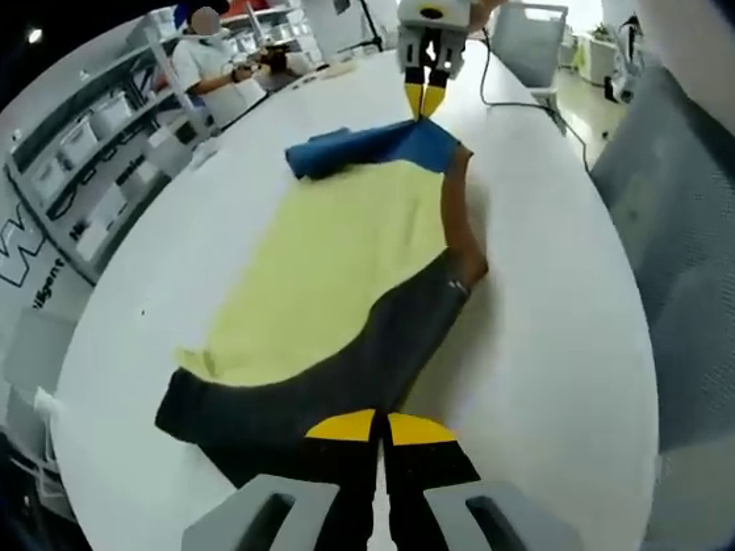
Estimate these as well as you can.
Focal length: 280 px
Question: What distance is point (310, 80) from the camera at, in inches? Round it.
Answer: about 48 inches

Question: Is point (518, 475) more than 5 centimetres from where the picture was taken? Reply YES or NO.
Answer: YES

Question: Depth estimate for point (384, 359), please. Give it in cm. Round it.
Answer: about 14 centimetres

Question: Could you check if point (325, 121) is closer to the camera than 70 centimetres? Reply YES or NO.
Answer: YES

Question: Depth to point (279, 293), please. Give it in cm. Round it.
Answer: about 24 centimetres

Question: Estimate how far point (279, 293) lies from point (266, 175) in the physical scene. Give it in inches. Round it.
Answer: about 12 inches

